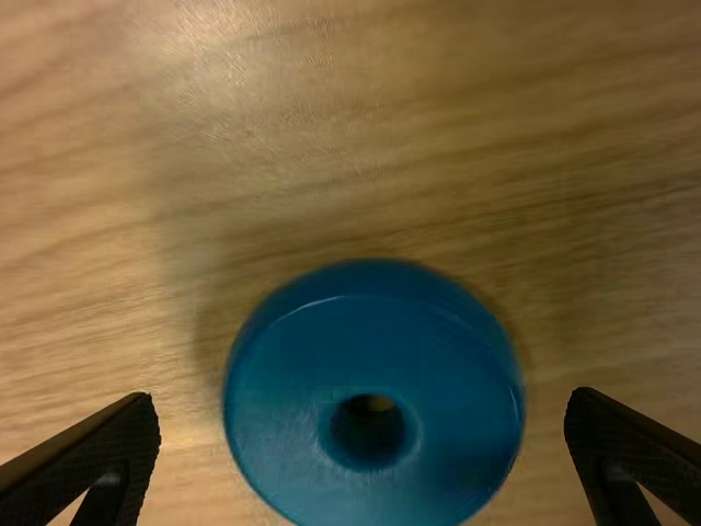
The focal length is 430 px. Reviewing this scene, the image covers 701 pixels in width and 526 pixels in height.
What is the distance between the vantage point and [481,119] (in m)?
0.09

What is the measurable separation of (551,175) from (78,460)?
9.9cm

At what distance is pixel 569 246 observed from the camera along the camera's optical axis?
0.09m

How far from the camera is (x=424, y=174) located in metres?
0.09

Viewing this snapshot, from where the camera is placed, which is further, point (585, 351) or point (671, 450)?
point (585, 351)

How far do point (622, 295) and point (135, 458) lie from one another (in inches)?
4.12

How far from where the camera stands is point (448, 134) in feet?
0.29

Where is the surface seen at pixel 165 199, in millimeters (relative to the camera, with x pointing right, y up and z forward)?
(-43, 14, 97)

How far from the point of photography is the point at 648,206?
0.09m

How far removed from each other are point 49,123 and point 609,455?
12.6cm

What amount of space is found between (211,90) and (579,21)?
0.244 ft

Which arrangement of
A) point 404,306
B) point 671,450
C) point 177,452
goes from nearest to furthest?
point 671,450 < point 404,306 < point 177,452

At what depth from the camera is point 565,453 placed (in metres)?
0.11

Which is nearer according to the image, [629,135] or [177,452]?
[629,135]

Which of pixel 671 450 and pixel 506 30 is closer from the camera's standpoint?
pixel 671 450

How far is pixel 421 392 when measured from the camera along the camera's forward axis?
3.35 inches

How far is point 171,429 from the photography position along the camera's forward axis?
11.5cm

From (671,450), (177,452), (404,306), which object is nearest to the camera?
(671,450)

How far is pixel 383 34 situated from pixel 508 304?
64 millimetres

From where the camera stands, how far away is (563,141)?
0.289ft

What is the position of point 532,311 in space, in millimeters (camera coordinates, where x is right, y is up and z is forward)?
(41, -12, 99)

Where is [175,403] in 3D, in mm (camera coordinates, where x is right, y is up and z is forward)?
(-47, -38, 113)

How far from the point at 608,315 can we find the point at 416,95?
0.07 metres
